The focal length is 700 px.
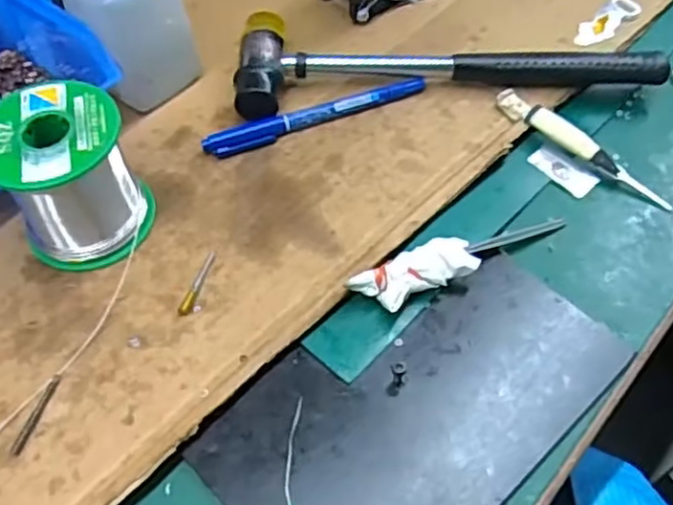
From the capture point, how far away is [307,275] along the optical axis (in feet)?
1.19

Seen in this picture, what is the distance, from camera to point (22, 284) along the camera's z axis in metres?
0.37

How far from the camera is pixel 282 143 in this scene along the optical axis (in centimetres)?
41.7

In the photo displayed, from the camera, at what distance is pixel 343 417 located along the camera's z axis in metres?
0.33

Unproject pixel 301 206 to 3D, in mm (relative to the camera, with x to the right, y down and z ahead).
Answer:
(-19, -26, 389)

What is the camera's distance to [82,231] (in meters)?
0.38

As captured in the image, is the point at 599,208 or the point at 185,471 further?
the point at 599,208

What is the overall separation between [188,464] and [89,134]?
160mm

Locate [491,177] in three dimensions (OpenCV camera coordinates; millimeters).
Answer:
(89, -43, 406)

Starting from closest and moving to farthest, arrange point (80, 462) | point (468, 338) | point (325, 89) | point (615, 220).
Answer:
1. point (80, 462)
2. point (468, 338)
3. point (615, 220)
4. point (325, 89)

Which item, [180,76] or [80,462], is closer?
[80,462]

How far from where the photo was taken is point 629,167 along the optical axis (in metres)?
0.41

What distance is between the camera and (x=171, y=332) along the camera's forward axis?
34.8cm

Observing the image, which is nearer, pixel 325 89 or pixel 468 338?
pixel 468 338

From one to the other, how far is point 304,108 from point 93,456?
22.6 centimetres

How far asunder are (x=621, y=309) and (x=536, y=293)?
0.04m

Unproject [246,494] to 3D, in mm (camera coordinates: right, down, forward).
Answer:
(-40, 106, 309)

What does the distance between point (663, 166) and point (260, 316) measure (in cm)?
25.2

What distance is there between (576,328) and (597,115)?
6.23 inches

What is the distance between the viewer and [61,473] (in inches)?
12.20

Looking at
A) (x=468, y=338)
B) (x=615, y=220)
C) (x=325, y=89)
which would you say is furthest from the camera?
(x=325, y=89)

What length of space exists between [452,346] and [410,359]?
23 mm

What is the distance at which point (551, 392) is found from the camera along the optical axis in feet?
1.09
